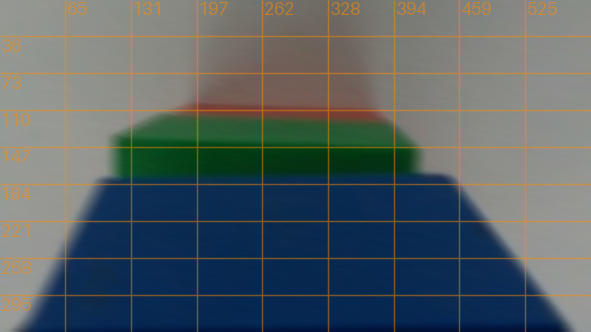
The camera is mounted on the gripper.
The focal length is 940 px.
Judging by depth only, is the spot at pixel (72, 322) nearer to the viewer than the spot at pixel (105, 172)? Yes
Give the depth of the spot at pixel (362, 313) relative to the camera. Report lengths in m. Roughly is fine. 0.10 metres
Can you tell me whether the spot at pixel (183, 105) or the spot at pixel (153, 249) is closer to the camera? The spot at pixel (153, 249)
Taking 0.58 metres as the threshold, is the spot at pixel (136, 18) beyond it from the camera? No
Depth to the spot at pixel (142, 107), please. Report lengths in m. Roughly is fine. 0.25 metres
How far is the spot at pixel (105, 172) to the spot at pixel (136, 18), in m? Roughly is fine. 0.04 metres
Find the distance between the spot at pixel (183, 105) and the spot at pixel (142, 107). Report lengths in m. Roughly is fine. 0.01 metres
